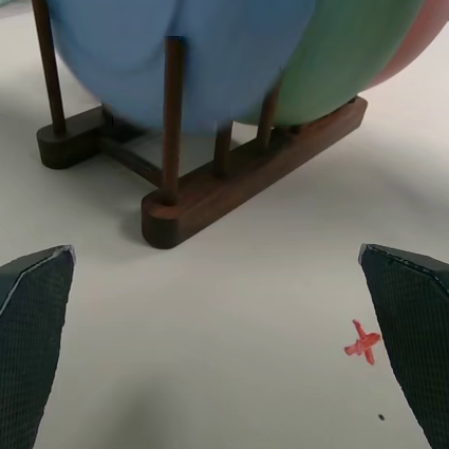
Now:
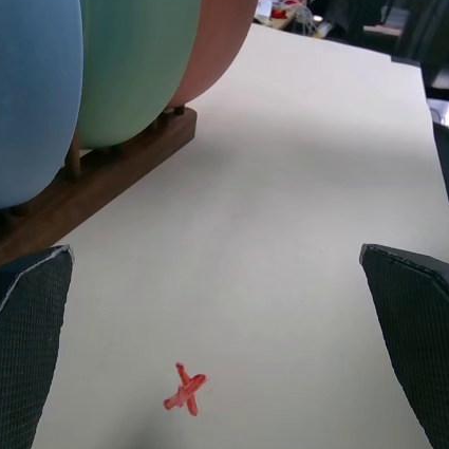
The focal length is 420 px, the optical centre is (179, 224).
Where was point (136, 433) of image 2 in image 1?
[323, 367]
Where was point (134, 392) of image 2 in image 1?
[319, 335]
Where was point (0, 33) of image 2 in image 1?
[276, 24]
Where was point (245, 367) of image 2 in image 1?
hidden
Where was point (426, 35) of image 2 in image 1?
out of view
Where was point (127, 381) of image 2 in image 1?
[312, 326]
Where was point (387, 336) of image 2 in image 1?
on the gripper
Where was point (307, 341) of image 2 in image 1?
out of view
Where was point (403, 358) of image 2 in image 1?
on the gripper
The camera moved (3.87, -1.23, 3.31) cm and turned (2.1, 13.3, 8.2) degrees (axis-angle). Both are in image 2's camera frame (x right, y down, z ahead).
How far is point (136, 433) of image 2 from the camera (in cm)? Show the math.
Same point in image 1: (323, 367)
Lens distortion: small
Corrected for the turn = (323, 367) rotated by (-2.1, -13.3, -8.2) degrees = (241, 362)
Parallax in x = 241 - 136 = 105 px
Pixels from centre = 241 - 179 = 62 px
Depth = (focal length · move right - pixels from centre · move ahead) / parallax = (420 · 3.87 - 62 · 3.31) / 105 = (1625.4 - 205.22) / 105 = 1420.18 / 105 = 13.5 cm
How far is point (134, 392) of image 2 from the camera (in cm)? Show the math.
Same point in image 1: (319, 335)
Lens distortion: small
Corrected for the turn = (319, 335) rotated by (-2.1, -13.3, -8.2) degrees = (232, 332)
Parallax in x = 232 - 134 = 98 px
Pixels from centre = 232 - 179 = 53 px
Depth = (focal length · move right - pixels from centre · move ahead) / parallax = (420 · 3.87 - 53 · 3.31) / 98 = (1625.4 - 175.43) / 98 = 1449.97 / 98 = 14.8 cm
